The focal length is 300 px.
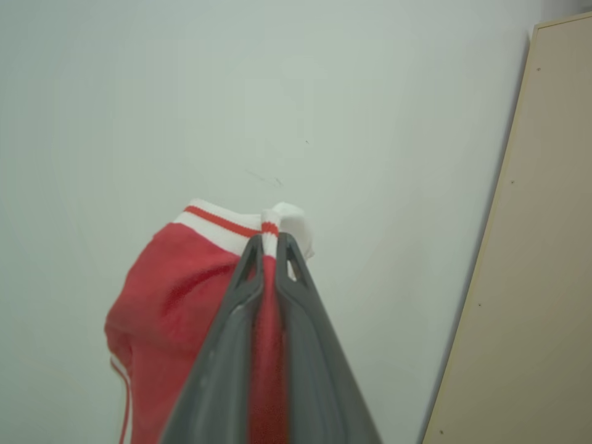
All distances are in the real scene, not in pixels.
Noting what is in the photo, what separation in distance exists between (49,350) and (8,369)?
0.164 ft

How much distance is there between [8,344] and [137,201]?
25.3cm

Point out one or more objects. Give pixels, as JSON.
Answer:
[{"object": "waistband", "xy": [239, 225]}, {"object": "tan board", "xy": [566, 246]}]

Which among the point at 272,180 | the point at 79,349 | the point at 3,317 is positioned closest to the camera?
the point at 3,317

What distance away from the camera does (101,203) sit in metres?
0.390

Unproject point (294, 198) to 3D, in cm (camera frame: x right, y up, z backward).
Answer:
(-0.4, 4.4, -55.5)

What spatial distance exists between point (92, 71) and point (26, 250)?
0.242 meters

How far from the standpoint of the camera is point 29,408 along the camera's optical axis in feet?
1.162

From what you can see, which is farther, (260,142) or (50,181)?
(260,142)

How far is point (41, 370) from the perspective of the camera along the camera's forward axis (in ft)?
1.187

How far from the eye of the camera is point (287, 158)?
20.81 inches

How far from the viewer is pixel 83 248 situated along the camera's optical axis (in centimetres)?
38.7

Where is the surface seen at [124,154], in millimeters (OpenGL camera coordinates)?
(-233, 93, -387)

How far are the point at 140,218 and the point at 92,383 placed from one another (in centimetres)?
26.4

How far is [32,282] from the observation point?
34.9 cm

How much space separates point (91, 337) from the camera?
1.321ft

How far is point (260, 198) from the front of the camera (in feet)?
1.745

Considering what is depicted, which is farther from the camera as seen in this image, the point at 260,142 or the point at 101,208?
the point at 260,142
